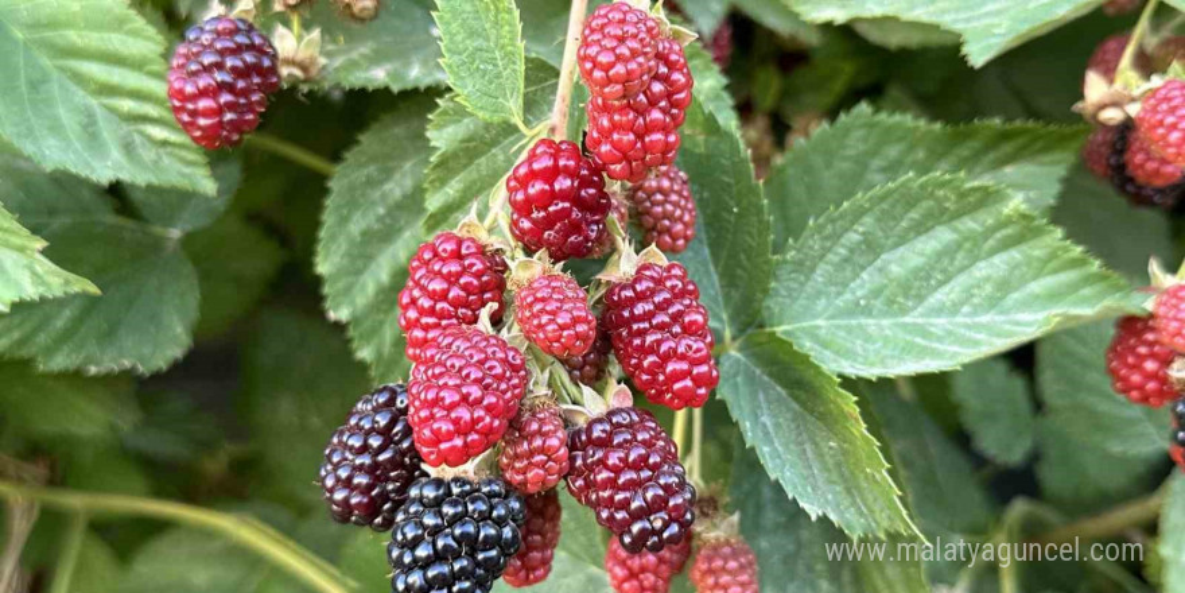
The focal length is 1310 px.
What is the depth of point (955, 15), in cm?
27.1
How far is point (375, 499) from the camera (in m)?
0.221
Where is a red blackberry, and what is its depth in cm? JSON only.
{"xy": [632, 479], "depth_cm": 21.0}
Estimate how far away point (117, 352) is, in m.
0.289
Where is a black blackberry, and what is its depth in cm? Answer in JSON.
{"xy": [372, 461], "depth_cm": 22.0}
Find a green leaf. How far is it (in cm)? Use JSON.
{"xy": [932, 279], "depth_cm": 26.4}
